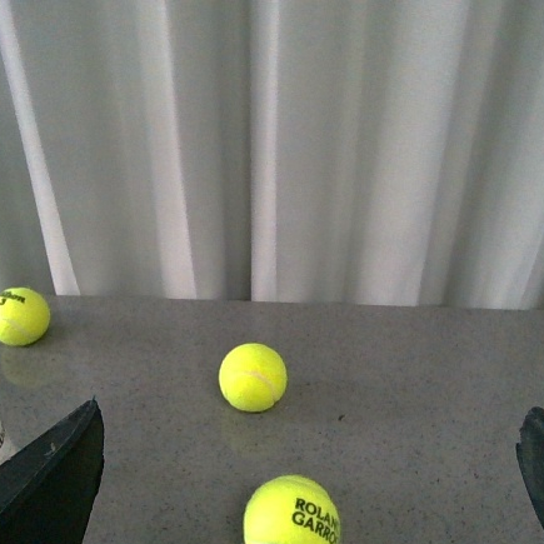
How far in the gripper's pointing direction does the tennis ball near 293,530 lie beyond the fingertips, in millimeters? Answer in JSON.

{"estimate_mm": 135}

